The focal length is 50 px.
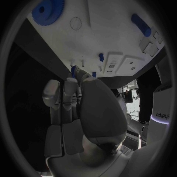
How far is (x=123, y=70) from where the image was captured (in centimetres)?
19.9

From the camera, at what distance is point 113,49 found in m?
0.12

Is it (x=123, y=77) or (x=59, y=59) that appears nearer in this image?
(x=59, y=59)

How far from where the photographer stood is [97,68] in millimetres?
212

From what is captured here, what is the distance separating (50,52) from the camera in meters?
0.11

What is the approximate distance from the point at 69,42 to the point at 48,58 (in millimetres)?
98

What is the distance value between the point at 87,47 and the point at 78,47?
2.4 centimetres

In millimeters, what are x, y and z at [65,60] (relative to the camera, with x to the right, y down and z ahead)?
(-74, -79, 156)

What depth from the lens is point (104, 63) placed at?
17.9 centimetres

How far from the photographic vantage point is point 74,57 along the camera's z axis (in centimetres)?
14.8

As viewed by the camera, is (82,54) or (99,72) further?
(99,72)

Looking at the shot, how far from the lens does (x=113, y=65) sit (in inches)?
6.91

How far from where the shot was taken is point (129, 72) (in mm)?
216

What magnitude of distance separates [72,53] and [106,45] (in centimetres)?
10.0

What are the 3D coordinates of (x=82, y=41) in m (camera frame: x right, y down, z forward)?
(-0.010, -0.092, 0.101)

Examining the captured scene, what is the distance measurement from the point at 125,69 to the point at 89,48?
19.7 centimetres

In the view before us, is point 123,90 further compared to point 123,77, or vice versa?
point 123,90
